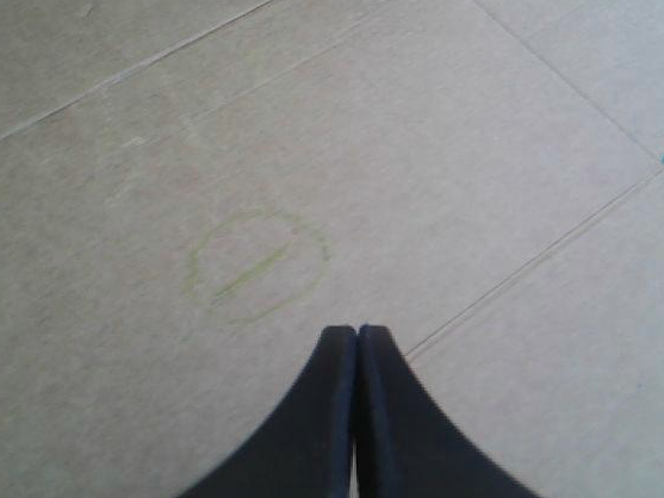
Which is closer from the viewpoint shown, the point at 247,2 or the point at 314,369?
the point at 314,369

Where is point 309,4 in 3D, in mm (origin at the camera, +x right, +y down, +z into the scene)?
(-14, -146, 345)

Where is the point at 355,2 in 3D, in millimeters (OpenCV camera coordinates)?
(14, -147, 343)

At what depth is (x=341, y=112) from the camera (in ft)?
1.013

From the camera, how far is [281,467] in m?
0.073

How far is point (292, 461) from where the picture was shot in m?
0.074

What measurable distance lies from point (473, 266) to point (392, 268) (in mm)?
37

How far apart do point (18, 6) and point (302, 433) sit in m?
0.372

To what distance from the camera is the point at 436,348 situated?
25.0 centimetres

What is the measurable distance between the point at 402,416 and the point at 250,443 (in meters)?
0.022

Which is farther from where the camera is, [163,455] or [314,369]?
[163,455]

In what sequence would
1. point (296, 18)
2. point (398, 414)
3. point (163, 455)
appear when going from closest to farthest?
point (398, 414)
point (163, 455)
point (296, 18)

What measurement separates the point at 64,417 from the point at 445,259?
173 millimetres

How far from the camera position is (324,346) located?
108mm

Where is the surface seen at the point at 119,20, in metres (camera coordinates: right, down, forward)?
(-0.125, -0.135, 0.347)

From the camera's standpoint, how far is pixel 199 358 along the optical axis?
256mm

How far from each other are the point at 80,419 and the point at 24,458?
0.024 metres

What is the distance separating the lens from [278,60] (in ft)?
1.075

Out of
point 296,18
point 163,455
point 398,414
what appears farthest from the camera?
point 296,18

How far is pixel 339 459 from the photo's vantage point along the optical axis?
7.6 cm

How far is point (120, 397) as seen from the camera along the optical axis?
0.826 feet

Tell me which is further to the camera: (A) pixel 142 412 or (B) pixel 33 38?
(B) pixel 33 38

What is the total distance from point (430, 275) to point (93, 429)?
15.4 centimetres
